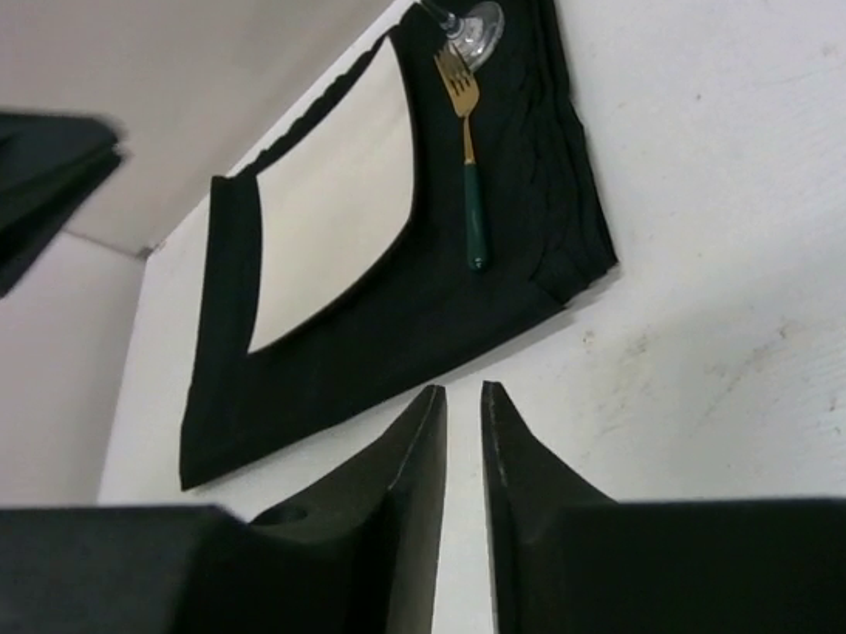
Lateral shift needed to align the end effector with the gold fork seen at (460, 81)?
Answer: left 1.2 centimeters
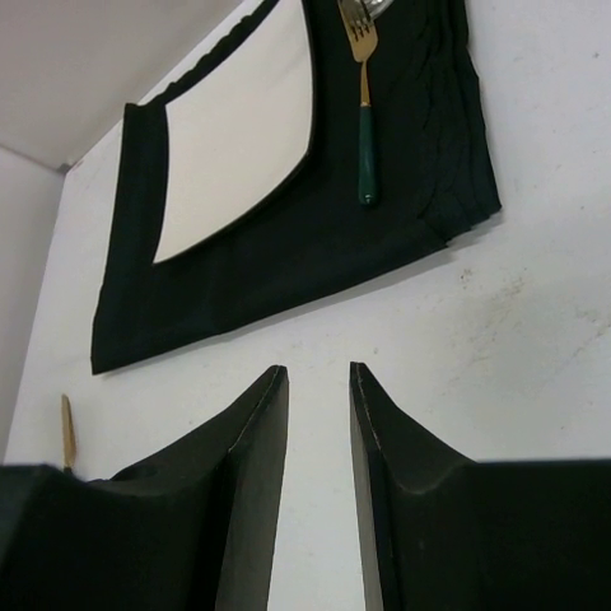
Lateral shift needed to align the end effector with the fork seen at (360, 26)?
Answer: right 2.7 centimeters
